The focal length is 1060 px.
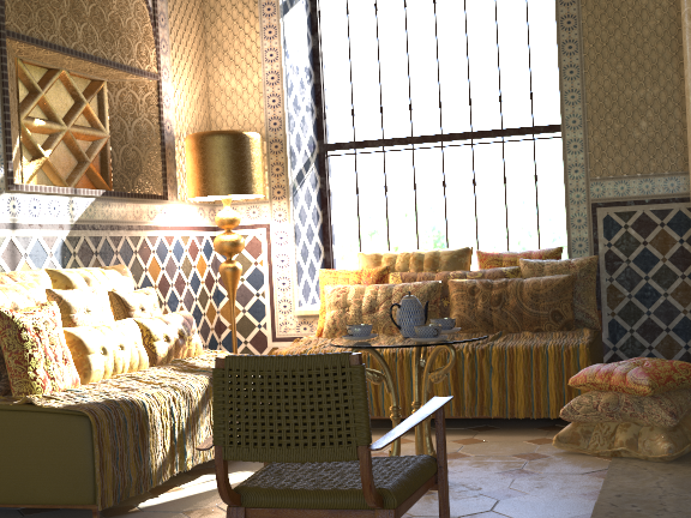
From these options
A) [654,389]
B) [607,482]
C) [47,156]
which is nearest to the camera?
[607,482]

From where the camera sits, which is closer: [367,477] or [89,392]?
[367,477]

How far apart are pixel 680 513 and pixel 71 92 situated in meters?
6.16

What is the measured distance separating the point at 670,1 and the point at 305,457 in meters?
7.22

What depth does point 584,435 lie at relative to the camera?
7819 mm

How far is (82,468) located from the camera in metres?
6.50

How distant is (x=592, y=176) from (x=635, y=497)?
4.26 metres

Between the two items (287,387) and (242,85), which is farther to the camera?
(242,85)

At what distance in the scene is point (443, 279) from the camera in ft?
32.7

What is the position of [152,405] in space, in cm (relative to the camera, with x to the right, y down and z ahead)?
(-127, 98, 710)

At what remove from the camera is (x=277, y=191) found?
1103 cm

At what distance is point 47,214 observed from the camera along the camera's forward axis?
8.39 metres

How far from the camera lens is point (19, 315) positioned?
6.89 metres

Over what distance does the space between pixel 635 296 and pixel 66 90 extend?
5488 mm

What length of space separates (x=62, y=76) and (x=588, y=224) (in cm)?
496

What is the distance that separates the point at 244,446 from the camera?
13.7 feet

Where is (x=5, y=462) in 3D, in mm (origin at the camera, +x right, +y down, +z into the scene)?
(-2102, 1259, 6657)

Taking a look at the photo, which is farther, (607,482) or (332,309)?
(332,309)

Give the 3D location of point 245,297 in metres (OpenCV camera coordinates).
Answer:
(-1.05, 0.41, 11.18)

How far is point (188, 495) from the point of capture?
285 inches

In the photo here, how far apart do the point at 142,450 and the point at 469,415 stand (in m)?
3.17

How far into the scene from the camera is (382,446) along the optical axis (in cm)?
401

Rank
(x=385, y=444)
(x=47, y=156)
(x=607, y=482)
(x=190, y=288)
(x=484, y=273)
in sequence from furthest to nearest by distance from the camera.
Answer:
(x=190, y=288) → (x=484, y=273) → (x=47, y=156) → (x=607, y=482) → (x=385, y=444)
